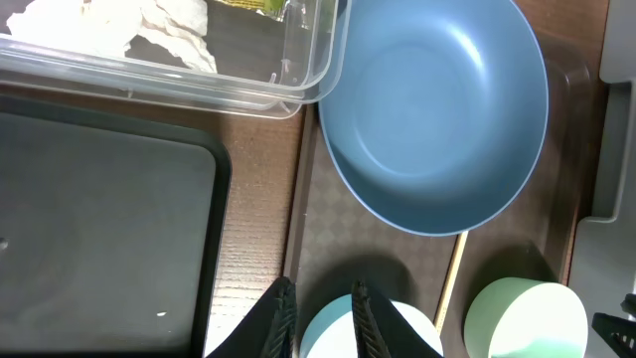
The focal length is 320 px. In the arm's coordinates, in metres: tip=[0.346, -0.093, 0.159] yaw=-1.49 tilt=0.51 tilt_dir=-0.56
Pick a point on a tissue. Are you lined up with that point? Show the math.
Tissue: pixel (170, 29)
Spot straight below the gripper: (251, 211)
Offset right in the image ≈ -0.055 m
Offset up in the image ≈ 0.125 m
Image right, in the arm's axes = (cos(yaw), sin(yaw)) = (cos(-1.49), sin(-1.49)) = (0.081, -0.997)
Image up, in the arm's axes = (-sin(yaw), cos(yaw)) = (0.997, 0.081)
Move = offset right * image right + offset up * image up = -0.055 * (0.081, -0.997) + 0.125 * (0.997, 0.081) = (0.120, 0.065) m
New position = tip + move = (0.346, -0.093) + (0.120, 0.065) = (0.466, -0.028) m
Distance to move = sqrt(0.120^2 + 0.065^2) = 0.136 m
Lined up (within 0.02 m)? 0.136 >= 0.02, so no
